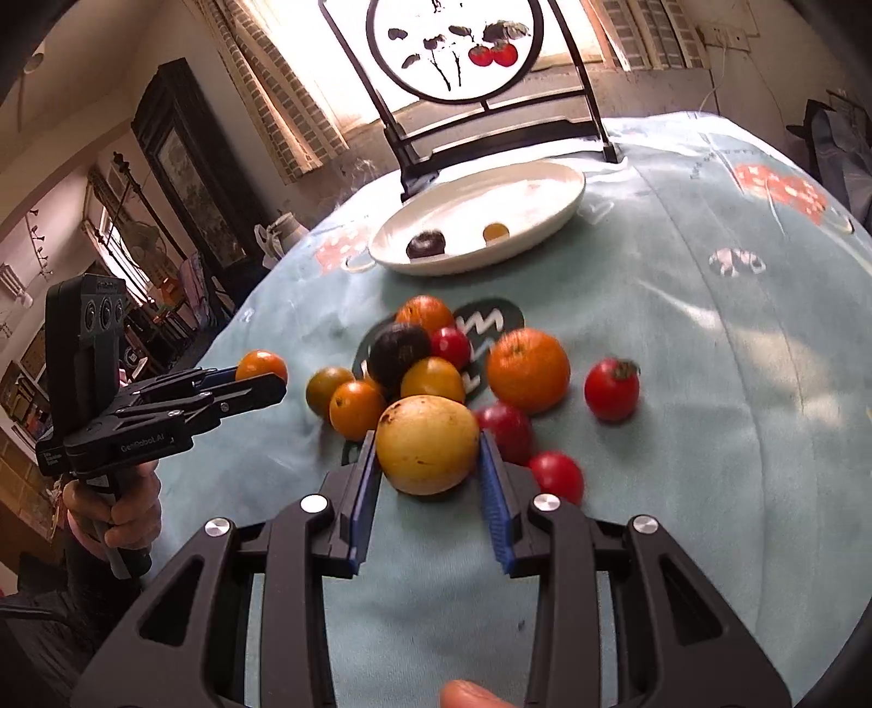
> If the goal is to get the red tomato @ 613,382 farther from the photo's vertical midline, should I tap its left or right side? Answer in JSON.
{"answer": "left"}
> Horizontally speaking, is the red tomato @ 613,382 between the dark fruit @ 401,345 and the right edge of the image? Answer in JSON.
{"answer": "yes"}
